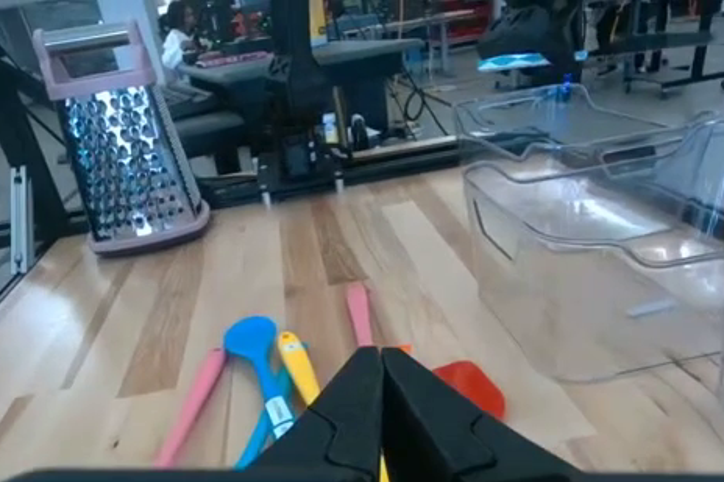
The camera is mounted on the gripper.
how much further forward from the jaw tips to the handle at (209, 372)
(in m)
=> 0.241 metres
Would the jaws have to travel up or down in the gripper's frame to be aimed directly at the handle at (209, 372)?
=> down
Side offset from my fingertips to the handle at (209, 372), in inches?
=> 4.2 inches left
